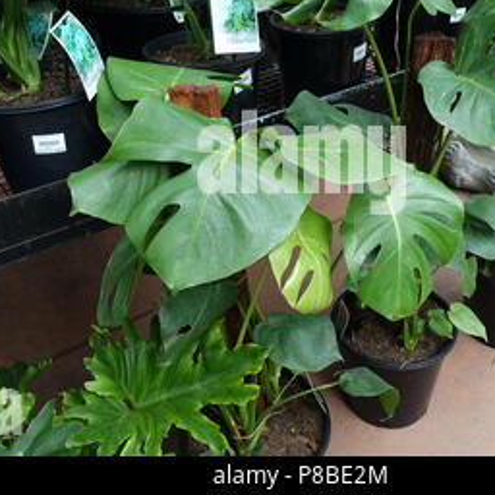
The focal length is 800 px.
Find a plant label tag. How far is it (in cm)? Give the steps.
Location: (80, 51)
Edges: (64, 14), (95, 93)
Span in the image = √((95 − 64)² + (93 − 14)²) = 85 px
Real span ≈ 16.8 cm
Distance from the camera = focal length × real span / span in the image = 800 × 16.8 / 85 = 158.1 cm
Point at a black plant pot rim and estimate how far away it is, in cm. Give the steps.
Location: (381, 362)
Edges: (333, 323), (447, 352)
Span in the image = √((447 − 333)² + (352 − 323)²) = 118 px
Real span ≈ 26.2 cm
Distance from the camera = focal length × real span / span in the image = 800 × 26.2 / 118 = 177.6 cm
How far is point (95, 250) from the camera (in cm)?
257.4
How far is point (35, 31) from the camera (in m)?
1.81
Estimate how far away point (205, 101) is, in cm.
139.4
